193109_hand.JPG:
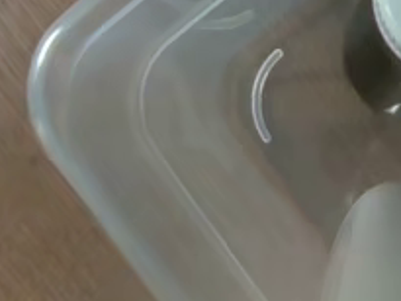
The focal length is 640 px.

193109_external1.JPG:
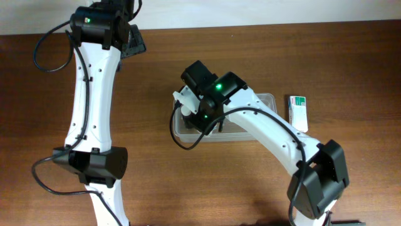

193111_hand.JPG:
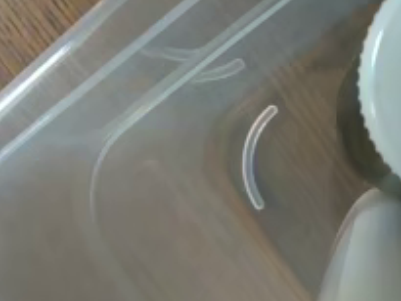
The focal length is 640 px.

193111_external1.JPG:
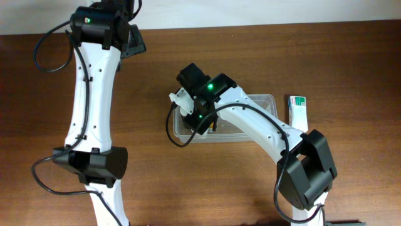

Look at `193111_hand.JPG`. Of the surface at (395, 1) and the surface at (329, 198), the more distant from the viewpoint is the surface at (329, 198).
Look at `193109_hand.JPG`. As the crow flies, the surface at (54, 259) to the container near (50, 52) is eight centimetres.
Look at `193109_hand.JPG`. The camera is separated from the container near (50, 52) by twenty-four centimetres.
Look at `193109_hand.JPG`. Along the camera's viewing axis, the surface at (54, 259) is twenty-five centimetres out.
